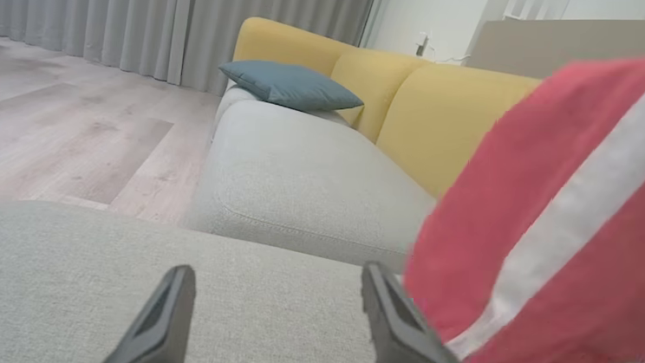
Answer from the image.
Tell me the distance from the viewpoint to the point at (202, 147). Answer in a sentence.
The image puts the point at (202, 147) at a depth of 6.9 ft.
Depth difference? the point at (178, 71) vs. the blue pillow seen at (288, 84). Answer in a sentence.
The front-to-back separation from the blue pillow seen at (288, 84) back to the point at (178, 71) is 6.0 ft.
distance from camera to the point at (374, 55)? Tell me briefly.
The point at (374, 55) is at a depth of 7.3 ft.
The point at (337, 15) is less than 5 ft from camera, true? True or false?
false
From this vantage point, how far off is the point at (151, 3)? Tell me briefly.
The depth of the point at (151, 3) is 11.2 ft.
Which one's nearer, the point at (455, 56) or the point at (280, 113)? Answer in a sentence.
Between the point at (455, 56) and the point at (280, 113), the lens is nearest to the point at (280, 113).
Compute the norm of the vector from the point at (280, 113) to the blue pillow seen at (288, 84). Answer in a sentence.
Between the point at (280, 113) and the blue pillow seen at (288, 84), the distance is 1.1 ft.
